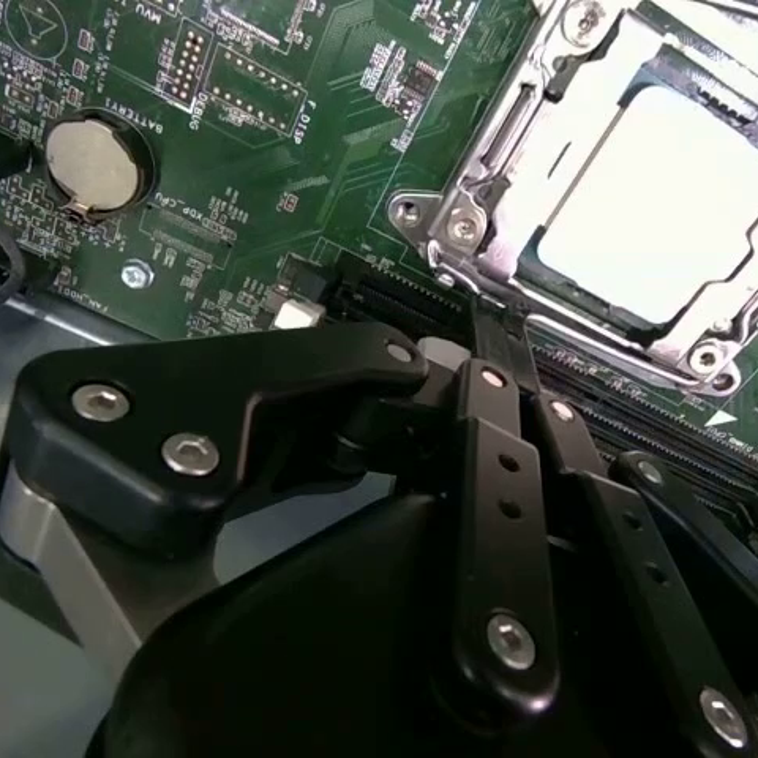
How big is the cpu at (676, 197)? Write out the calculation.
Real size: about 4.3 cm
Endpoints: (608, 301), (724, 124)
Size in the image = sqrt((724 - 608)^2 + (301 - 124)^2) = 212 px
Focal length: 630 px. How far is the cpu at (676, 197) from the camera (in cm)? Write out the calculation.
Depth = focal length * real size / size in the image = 630 * 4.3 / 212 = 12.8 cm
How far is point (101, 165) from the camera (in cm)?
13.6
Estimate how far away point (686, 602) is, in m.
0.080
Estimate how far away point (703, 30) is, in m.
0.121
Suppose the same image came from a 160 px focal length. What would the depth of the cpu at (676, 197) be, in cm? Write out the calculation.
Depth = focal length * real size / size in the image = 160 * 4.3 / 212 = 3.2 cm
